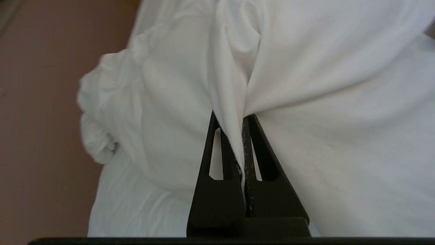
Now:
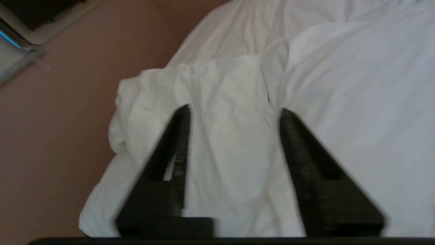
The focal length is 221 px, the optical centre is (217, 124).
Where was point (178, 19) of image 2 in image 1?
out of view
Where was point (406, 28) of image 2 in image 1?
out of view
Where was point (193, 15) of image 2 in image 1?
out of view
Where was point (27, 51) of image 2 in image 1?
out of view
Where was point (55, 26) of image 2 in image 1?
out of view
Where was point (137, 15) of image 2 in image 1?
out of view
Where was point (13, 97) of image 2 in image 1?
out of view
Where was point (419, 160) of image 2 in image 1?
out of view
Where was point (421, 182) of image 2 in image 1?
out of view
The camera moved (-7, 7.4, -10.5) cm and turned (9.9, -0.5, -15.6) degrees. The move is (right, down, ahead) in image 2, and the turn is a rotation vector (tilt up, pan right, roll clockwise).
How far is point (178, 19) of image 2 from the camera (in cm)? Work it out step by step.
Match in image 1: out of view, so can't triangulate
Estimated depth ≈ 247.2 cm
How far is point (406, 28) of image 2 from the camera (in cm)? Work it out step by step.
Match in image 1: out of view, so can't triangulate
Estimated depth ≈ 48.6 cm
